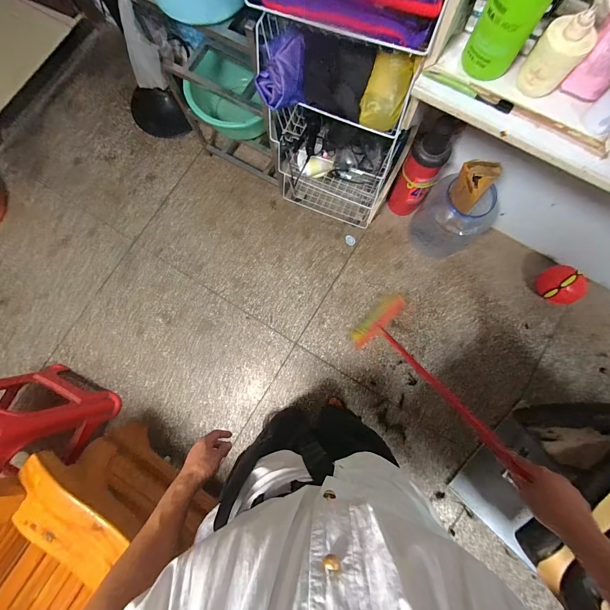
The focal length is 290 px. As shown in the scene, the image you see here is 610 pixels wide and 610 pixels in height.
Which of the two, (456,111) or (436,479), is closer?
(456,111)

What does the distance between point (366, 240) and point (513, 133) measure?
760 mm

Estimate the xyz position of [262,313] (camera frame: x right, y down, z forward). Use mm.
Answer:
(-187, 38, 1282)

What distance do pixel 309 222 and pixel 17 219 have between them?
140.2cm

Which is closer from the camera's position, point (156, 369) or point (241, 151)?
point (156, 369)

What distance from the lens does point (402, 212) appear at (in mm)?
1319

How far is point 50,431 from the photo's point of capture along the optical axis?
0.99 meters

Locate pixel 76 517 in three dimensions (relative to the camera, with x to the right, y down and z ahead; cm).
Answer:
(-54.0, 50.3, 69.0)

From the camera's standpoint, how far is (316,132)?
926 millimetres

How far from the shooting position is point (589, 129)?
0.55 m

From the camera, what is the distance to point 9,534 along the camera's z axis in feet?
2.63

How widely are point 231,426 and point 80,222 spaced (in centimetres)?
119.6

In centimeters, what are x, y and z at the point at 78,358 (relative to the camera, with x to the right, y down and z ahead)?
(-99.4, 23.5, 128.1)

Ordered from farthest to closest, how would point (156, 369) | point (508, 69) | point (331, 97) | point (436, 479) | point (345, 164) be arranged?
point (156, 369)
point (436, 479)
point (345, 164)
point (331, 97)
point (508, 69)

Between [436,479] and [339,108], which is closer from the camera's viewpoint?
[339,108]

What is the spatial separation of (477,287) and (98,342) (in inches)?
65.72

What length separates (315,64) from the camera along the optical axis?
70.6cm

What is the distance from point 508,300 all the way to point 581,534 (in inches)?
42.61

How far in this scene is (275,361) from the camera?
1.25m

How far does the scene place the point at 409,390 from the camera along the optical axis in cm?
120.4

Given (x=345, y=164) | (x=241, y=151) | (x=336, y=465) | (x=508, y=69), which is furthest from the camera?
(x=241, y=151)

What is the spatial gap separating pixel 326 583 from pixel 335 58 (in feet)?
2.93

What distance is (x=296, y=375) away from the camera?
1.24 m
